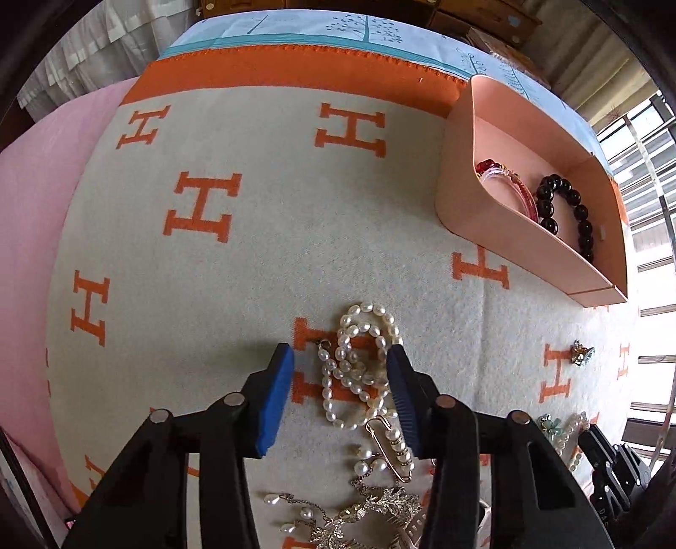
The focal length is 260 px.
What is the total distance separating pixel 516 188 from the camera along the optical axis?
5.63 inches

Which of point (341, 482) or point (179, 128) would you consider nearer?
point (341, 482)

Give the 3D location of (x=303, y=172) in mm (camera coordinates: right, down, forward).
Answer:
(-19, -64, 137)

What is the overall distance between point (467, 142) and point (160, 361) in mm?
199

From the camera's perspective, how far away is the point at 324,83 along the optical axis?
5.92 inches

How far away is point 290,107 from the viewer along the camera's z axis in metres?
0.144

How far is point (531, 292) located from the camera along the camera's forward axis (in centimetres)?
13.9

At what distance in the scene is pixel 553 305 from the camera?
0.140 metres

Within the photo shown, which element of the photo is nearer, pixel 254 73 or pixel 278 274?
pixel 278 274

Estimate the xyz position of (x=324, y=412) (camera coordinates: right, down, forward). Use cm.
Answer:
(-0.6, 6.3, 11.9)

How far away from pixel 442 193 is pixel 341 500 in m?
0.184

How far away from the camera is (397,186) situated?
0.140 m

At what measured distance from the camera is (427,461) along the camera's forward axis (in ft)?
0.386

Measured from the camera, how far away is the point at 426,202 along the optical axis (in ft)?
0.461

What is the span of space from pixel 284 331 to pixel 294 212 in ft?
0.203

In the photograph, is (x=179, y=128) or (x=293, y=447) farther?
(x=179, y=128)

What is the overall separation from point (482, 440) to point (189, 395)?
0.134m

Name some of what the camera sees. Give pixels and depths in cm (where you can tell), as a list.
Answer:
- black bead bracelet [571,211]
- heaped pearl necklace [359,359]
- pearl pin [391,444]: 11.8 cm
